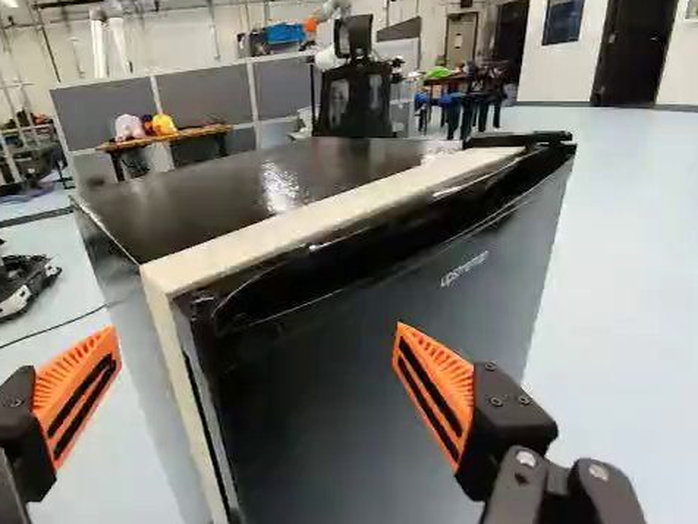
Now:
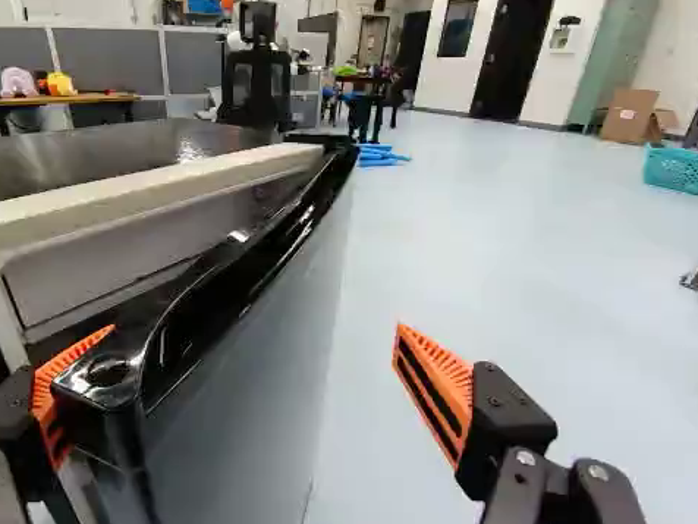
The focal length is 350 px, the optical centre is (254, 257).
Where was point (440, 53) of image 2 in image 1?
[546, 41]
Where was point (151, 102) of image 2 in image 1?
[242, 130]
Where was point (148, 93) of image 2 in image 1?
[239, 122]
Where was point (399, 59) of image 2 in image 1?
[495, 53]
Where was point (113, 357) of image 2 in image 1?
moved
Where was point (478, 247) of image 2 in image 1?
[639, 257]
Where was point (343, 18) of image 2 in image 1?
[426, 21]
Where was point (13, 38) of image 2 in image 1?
[124, 89]
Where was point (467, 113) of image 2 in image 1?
[587, 102]
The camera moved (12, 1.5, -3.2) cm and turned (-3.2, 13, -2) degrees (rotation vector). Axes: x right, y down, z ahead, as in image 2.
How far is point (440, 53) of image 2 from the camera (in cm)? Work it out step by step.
In image 1: (546, 41)
Lens distortion: too large to triangulate
Depth ~ 660.4 cm
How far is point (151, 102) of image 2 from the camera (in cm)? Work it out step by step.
In image 1: (242, 130)
Lens distortion: small
Without the rotation = (242, 130) rotated by (3.2, -13, 2) degrees = (164, 101)
Parallax in x = 164 - 151 = 13 px
Pixels from centre = 164 - 254 = -90 px
Depth = (focal length * move right - pixels from centre * move ahead) / parallax = (350 * 12 - (-90) * (-3.2)) / 13 = (4200 - 288) / 13 = 3912 / 13 = 300.9 cm
